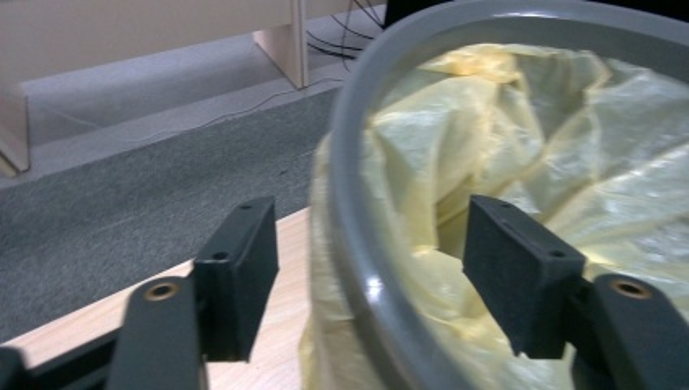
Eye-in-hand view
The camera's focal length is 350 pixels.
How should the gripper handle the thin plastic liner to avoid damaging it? Grip gently and avoid tearing it
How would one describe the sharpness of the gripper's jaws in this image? Somewhat soft and blurry
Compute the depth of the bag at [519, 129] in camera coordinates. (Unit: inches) Roughly 8.4 inches
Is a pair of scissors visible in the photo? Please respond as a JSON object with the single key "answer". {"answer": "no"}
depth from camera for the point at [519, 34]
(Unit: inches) Roughly 8.0 inches
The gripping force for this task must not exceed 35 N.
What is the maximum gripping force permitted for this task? 35 N
